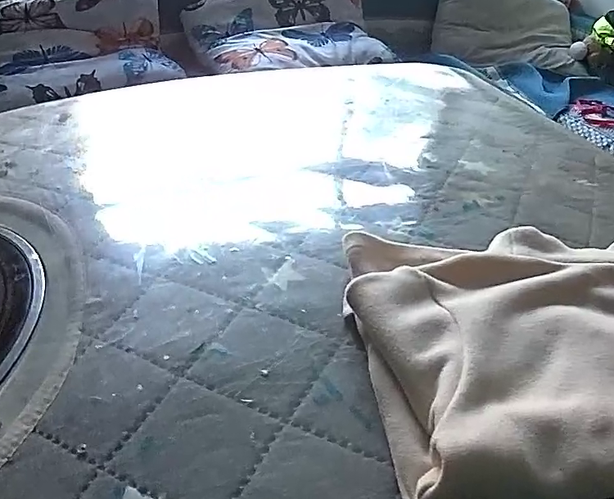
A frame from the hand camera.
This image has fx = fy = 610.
Q1. depth from camera for point (341, 1)
I need it in m. A rough figure will do. Just the number.
A1. 1.9

Q2. How far does point (452, 51) sit from point (341, 1), in m? A rough figure will do. Just the number.
A2. 0.4

Q3. Give the 3D distance separating point (2, 241) and point (48, 36). I need it in m. A rough figure will do. Just the number.
A3. 1.5

Q4. camera to point (452, 51) distance pls
I need it in m. A rough figure will do. Just the number.
A4. 2.0

Q5. Please verify whether the lens is less than 0.2 metres from point (2, 241). True or false?
A5. False.

Q6. Say how far point (381, 225) is from point (310, 483). I need it in m. A rough figure will do. Just the number.
A6. 0.2

